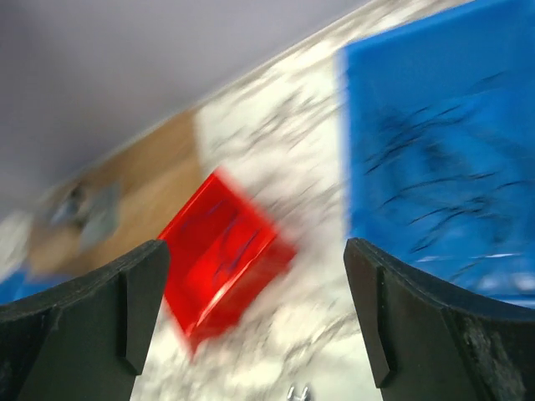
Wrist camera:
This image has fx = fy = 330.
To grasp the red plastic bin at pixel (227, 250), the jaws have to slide left.
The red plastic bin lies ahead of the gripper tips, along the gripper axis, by 14.5cm.
